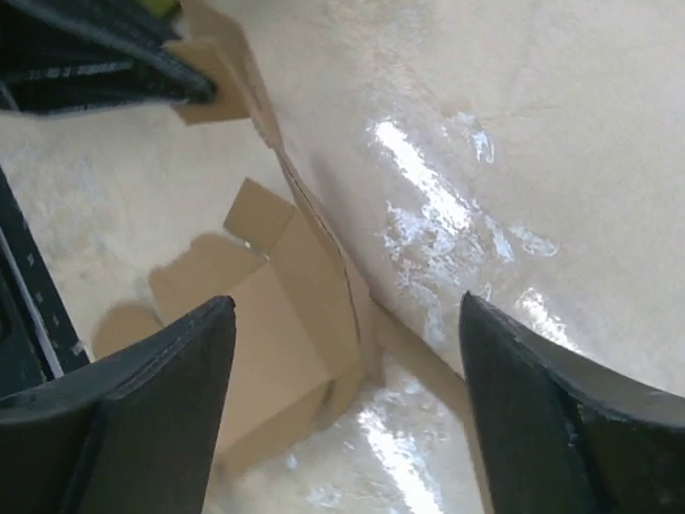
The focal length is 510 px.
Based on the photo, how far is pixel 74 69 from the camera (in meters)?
0.199

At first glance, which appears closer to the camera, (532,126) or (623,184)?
(623,184)

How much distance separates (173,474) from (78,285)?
15.34 inches

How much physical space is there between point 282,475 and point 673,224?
0.983 ft

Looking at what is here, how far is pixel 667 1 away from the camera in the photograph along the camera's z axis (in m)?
0.329

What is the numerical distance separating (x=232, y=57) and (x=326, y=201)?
17.2cm

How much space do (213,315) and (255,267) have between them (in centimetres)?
26.3

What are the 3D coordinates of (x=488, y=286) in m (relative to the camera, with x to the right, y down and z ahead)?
(0.095, 0.019, 0.333)

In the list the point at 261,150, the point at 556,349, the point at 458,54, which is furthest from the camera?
the point at 261,150

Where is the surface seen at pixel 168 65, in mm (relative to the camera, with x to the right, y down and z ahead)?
(-70, -77, 203)

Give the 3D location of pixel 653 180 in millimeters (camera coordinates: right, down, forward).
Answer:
(194, -48, 313)

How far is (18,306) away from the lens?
1.461 ft

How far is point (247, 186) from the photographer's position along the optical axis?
0.384 meters

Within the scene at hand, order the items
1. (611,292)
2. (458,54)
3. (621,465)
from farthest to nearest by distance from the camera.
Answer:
(458,54) > (611,292) > (621,465)

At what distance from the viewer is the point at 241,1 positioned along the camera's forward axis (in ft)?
1.434

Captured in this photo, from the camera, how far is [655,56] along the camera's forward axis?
32.5 cm

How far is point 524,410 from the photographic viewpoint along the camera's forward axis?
0.302 ft

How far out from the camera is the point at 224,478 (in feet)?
1.197

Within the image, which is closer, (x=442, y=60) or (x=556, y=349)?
(x=556, y=349)

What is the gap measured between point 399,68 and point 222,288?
0.700 feet

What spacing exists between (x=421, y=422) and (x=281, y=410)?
0.321 ft

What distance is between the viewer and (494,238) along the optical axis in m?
0.337
